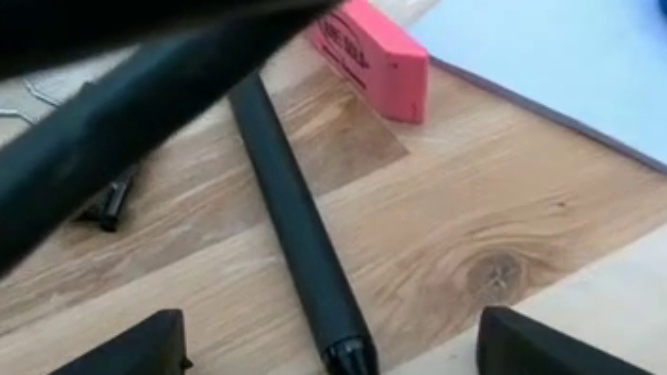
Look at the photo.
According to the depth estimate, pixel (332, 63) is 15.5 cm from the camera.
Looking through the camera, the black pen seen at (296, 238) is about 11.6 cm away.
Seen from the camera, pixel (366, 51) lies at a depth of 14.2 cm.
